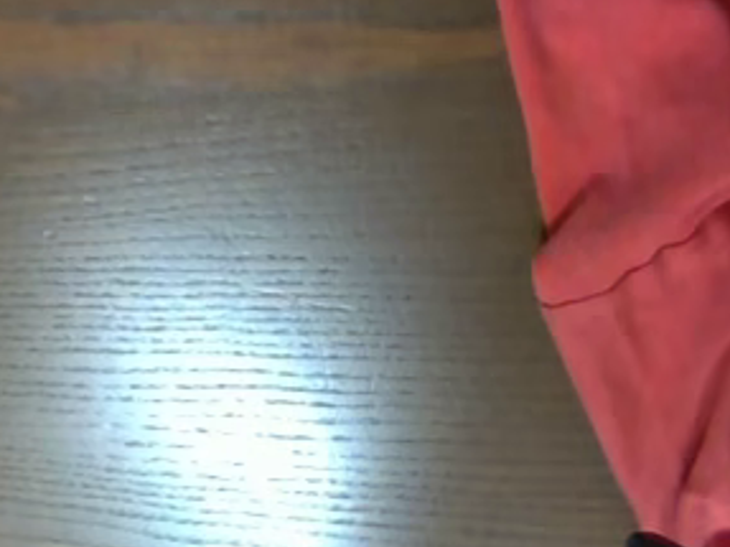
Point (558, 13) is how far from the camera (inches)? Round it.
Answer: 8
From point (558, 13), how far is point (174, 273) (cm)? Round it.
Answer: 12
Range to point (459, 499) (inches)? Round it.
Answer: 10
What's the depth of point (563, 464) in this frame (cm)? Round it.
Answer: 25
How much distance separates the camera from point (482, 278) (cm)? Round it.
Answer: 23
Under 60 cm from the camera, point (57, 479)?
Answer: Yes
